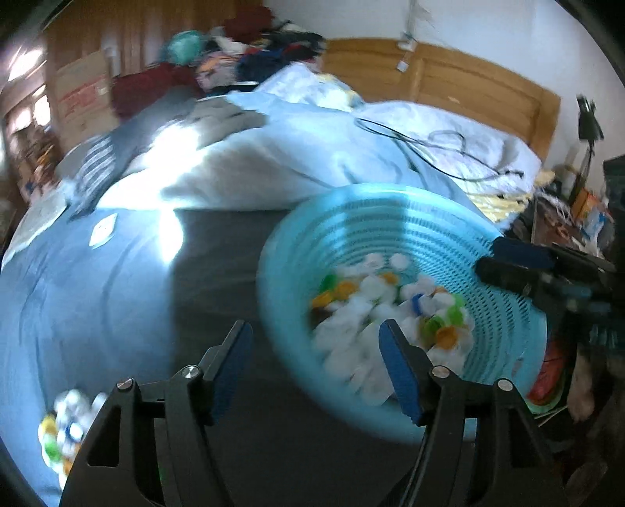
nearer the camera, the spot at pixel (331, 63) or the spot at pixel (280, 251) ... The spot at pixel (280, 251)
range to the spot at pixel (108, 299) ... 0.298 m
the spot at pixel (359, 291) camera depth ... 0.319 m
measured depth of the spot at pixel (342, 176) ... 0.468 m
